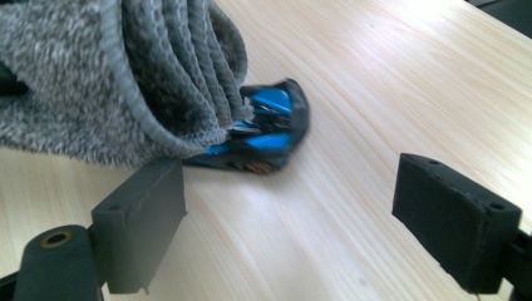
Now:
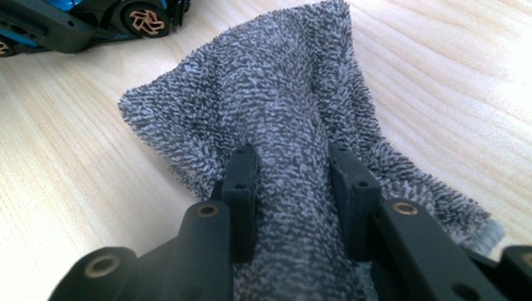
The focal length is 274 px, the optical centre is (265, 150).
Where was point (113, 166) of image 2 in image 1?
[217, 279]
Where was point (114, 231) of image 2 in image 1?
out of view
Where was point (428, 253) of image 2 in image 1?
on the gripper
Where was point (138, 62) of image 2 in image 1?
[241, 191]
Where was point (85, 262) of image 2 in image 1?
on the gripper
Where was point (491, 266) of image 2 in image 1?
on the gripper
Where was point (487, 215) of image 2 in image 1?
out of view
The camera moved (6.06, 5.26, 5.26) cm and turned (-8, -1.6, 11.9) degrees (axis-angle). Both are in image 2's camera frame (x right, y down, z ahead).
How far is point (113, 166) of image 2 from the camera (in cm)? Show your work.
In image 1: (217, 279)
Lens distortion: small
Without the rotation = (217, 279) rotated by (8, 1.6, -11.9) degrees = (249, 241)
Shift in x = 249 - 113 = 136 px
Pixels from centre = 249 - 265 = -16 px
Depth = (focal length * move right - pixels from centre * move ahead) / shift = (274 * 6.06 - (-16) * 5.26) / 136 = (1660.44 - (-84.16)) / 136 = 1744.6 / 136 = 12.8 cm
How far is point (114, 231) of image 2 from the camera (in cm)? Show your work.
In image 1: out of view, so can't triangulate
Depth by eye ≈ 11.5 cm
